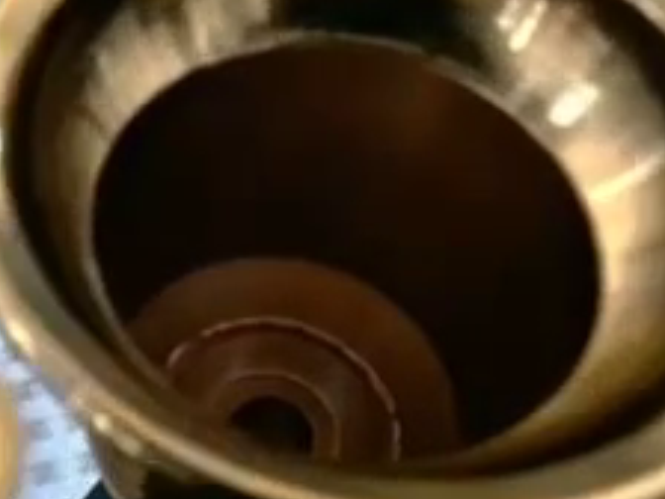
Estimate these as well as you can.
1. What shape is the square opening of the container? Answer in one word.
Round
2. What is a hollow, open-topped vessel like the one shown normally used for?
It is normally used to hold things inside it.
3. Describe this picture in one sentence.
A close-up looks down into a shiny, gold-coloured metal vessel with a wide flared rim, a dark interior and ring-shaped ridges around a dark centre at the bottom.
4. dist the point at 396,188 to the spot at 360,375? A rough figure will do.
2 centimetres.
